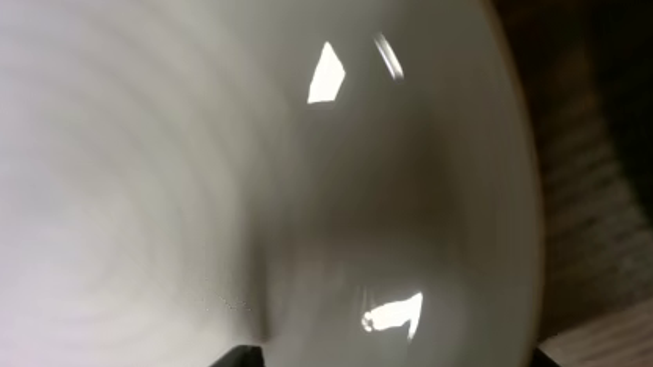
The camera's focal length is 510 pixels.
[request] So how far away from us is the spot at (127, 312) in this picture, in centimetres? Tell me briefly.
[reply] From where the picture was taken, the spot at (127, 312) is about 11.5 cm away.
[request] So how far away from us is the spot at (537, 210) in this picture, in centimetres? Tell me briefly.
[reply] From where the picture was taken, the spot at (537, 210) is about 8.6 cm away.
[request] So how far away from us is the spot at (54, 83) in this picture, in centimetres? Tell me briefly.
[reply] From where the picture was taken, the spot at (54, 83) is about 9.7 cm away.
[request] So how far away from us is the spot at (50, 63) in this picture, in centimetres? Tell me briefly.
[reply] From where the picture was taken, the spot at (50, 63) is about 9.6 cm away.
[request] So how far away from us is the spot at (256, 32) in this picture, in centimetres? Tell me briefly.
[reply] From where the picture was taken, the spot at (256, 32) is about 8.5 cm away.
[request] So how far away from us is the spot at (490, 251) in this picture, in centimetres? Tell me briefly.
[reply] From where the picture was taken, the spot at (490, 251) is about 9.1 cm away.
